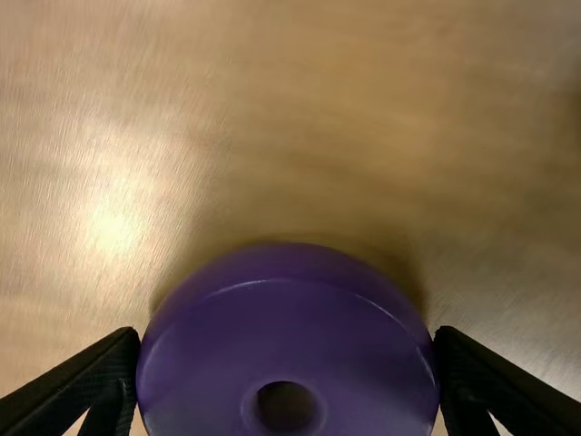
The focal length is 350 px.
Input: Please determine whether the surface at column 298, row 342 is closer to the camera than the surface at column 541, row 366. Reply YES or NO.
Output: YES
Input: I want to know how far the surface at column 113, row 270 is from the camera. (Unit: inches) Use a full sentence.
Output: From where the picture was taken, the surface at column 113, row 270 is about 3.8 inches away.
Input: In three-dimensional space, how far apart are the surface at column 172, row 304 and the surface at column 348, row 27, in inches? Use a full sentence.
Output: A straight line from the surface at column 172, row 304 to the surface at column 348, row 27 would be 2.9 inches long.
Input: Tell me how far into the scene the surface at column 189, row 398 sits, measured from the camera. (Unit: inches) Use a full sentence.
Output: The camera's distance to the surface at column 189, row 398 comes out to 3.2 inches.
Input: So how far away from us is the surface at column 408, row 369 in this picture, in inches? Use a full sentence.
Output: The surface at column 408, row 369 has a depth from the camera of 3.1 inches.
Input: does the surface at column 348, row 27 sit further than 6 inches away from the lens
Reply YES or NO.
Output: NO
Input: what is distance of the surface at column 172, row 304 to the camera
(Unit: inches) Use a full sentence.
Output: The z-distance from the camera to the surface at column 172, row 304 is 3.2 inches.
